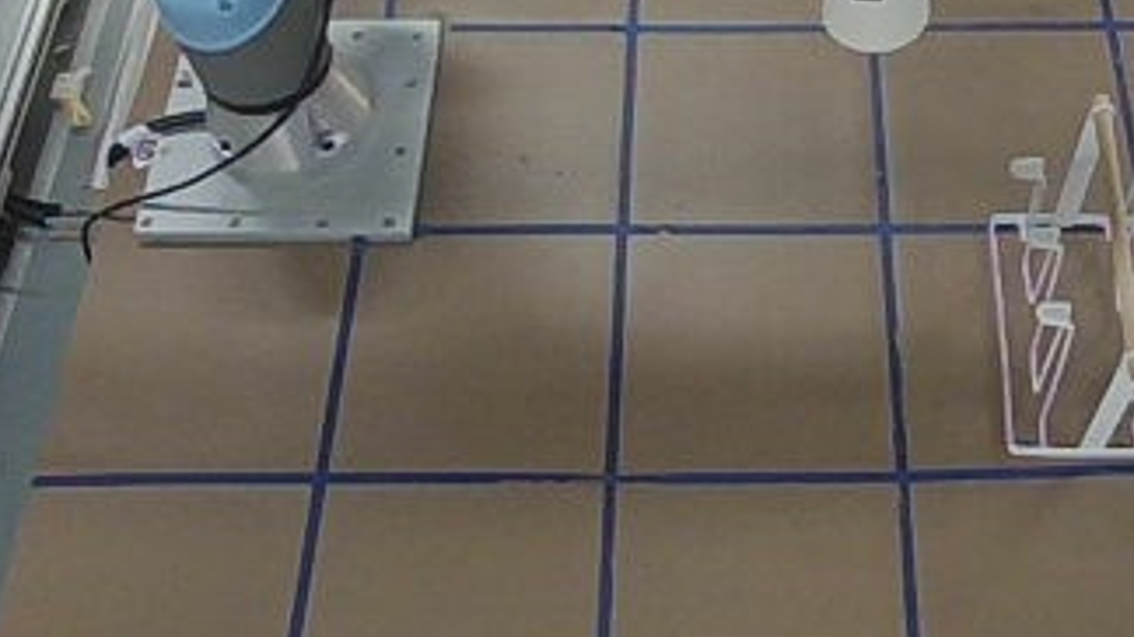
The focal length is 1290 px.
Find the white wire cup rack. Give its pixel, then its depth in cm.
(1086, 344), 111.7 cm
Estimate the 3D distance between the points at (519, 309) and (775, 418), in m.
0.25
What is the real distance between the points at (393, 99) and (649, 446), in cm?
43.4
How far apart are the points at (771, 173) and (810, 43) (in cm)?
16.1
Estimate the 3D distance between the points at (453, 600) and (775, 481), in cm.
27.2
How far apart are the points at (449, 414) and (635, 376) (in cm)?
16.0
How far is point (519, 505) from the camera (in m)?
1.05
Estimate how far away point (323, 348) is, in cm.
112.5
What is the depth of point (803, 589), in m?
1.02
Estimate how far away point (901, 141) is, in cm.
122.9
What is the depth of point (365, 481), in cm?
106.4
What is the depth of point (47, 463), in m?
1.07
